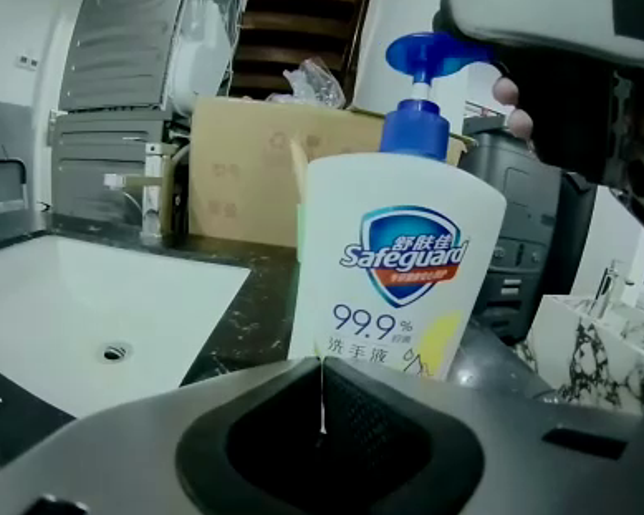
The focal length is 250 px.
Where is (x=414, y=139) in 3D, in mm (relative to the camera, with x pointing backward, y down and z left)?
(-103, -53, -43)

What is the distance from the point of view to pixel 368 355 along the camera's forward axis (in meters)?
0.111

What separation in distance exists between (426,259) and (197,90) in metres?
0.946

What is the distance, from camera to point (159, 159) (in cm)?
37.2

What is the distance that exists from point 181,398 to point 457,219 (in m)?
0.125

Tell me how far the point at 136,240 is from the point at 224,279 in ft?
0.658

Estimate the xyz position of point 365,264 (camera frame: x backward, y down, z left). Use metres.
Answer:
(-0.105, 0.003, -0.018)

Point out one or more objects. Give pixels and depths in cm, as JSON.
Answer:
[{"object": "white hand-soap bottle", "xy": [398, 280], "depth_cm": 10.4}, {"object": "blue pump", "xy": [424, 70], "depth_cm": 9.0}]

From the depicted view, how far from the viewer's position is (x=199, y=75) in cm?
66.8

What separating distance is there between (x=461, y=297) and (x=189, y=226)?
20.09 inches

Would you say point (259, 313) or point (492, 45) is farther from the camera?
point (259, 313)

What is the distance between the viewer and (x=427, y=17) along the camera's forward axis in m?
0.593

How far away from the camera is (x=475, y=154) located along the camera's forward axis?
30.97 inches

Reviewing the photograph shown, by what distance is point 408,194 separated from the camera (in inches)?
3.82

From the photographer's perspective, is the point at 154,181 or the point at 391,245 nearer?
the point at 391,245

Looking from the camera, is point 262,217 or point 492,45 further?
point 262,217

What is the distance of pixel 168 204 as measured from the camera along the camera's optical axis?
42.3 centimetres

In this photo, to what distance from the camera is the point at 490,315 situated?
90.5 centimetres
